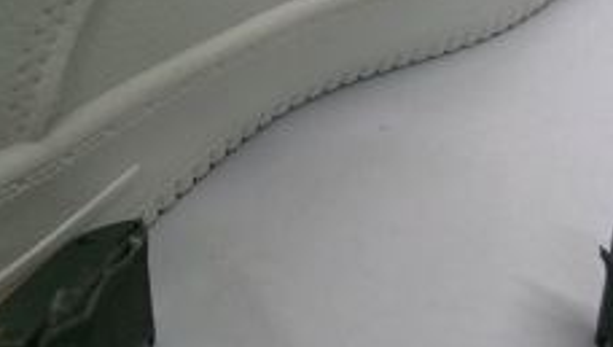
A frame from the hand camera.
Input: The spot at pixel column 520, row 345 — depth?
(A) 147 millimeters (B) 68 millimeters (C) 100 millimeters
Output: C
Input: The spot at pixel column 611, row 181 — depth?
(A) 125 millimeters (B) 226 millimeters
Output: A
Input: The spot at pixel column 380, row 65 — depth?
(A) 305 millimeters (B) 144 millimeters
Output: B
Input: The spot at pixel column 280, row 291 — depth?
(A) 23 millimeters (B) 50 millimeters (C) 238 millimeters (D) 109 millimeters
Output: D
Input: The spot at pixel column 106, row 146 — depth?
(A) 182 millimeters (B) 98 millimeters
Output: B
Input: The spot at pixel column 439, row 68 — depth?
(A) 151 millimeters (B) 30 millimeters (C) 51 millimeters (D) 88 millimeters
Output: A
